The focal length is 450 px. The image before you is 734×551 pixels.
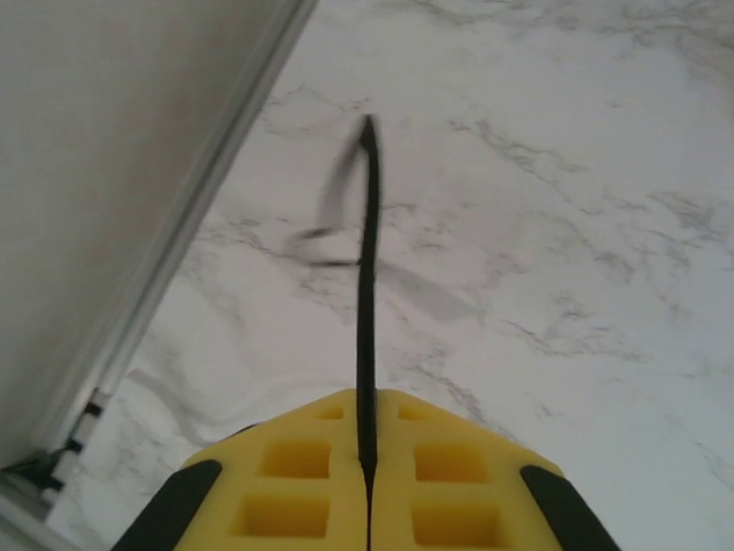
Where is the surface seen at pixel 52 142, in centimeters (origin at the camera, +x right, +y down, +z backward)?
(-19.3, -8.2, -27.4)

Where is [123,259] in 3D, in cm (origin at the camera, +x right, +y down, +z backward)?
(-19.6, -1.3, -36.1)

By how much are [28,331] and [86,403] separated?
0.223 ft

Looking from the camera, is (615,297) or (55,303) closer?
(615,297)

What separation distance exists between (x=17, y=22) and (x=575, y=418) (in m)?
0.377

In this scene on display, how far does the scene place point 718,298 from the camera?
26.9cm

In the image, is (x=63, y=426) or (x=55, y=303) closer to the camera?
(x=55, y=303)

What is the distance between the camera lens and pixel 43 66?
0.830 ft

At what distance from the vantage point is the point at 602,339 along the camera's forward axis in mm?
276

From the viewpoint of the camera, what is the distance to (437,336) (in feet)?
0.962

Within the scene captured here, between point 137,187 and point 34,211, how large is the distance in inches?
3.18

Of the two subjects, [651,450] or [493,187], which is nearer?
[651,450]

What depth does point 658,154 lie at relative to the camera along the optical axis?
292 millimetres

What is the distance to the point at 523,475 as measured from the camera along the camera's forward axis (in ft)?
0.203

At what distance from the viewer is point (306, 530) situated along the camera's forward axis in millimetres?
61

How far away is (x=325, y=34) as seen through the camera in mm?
356

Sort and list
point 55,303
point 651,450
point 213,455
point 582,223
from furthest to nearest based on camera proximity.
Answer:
point 55,303
point 582,223
point 651,450
point 213,455

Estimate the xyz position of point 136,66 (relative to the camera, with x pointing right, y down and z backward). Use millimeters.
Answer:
(-159, -143, -308)

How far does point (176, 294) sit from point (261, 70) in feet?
0.630

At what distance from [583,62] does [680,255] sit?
0.148 m

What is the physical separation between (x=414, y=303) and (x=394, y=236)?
0.160 ft

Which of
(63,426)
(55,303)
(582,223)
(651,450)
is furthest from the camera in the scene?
(63,426)

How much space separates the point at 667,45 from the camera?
30.6 centimetres
